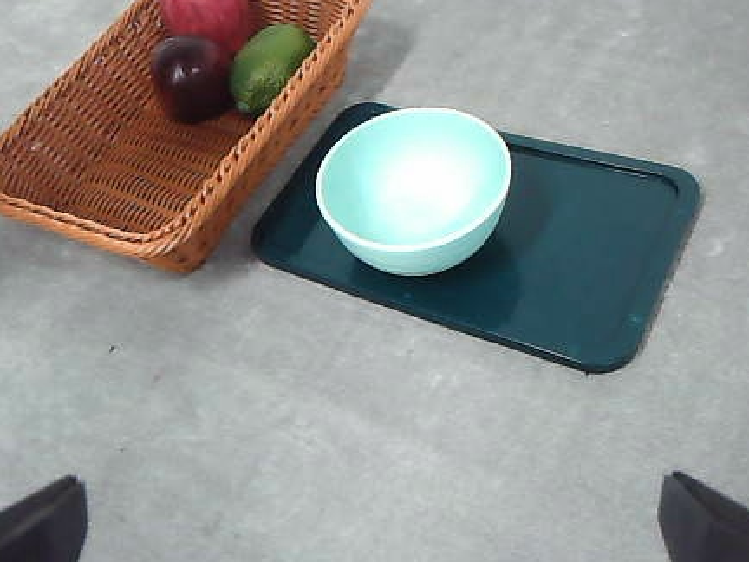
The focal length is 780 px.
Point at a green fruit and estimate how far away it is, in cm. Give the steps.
Pixel: (269, 63)
Edges: (234, 103), (297, 25)
Apparent size = √((297 - 234)² + (103 - 25)²) = 100 px
Actual size ≈ 7.5 cm
Depth = focal length × actual size / apparent size = 780 × 7.5 / 100 = 58.5 cm
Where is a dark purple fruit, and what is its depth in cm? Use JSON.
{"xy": [191, 73], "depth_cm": 56.7}
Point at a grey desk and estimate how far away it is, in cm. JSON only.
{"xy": [377, 470], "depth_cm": 42.7}
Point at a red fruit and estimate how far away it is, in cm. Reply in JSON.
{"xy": [205, 2], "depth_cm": 59.6}
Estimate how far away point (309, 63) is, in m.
0.551
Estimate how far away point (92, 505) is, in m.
0.443
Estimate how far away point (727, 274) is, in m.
0.463
